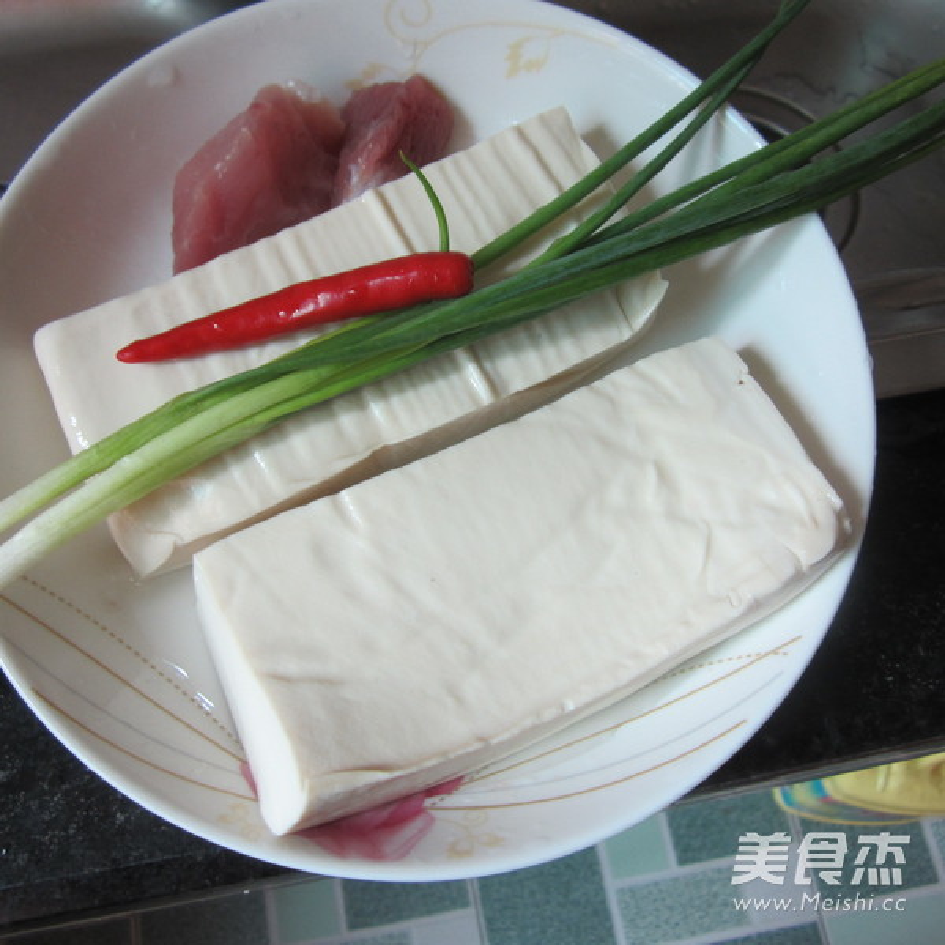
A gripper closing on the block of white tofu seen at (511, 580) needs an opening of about 6.2 cm.
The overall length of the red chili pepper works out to 8.0 cm.
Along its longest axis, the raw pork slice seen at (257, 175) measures 5.1 cm.
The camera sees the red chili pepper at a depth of 33.4 cm.
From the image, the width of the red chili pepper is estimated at 1.0 cm.
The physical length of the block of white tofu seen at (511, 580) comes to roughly 13.4 cm.
